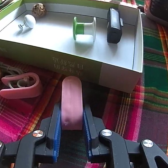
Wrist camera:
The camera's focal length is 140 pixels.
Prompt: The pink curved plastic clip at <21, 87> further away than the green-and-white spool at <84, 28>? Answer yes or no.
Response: no

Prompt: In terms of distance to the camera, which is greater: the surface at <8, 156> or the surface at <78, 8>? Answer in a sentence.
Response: Ranking the surface at <8, 156> and the surface at <78, 8> by depth, the farther comes out as the surface at <78, 8>.

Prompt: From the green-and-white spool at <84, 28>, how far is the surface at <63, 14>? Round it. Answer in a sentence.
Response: The straight-line distance between the green-and-white spool at <84, 28> and the surface at <63, 14> is 9 cm.

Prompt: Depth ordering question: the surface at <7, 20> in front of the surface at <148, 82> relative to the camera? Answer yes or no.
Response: no

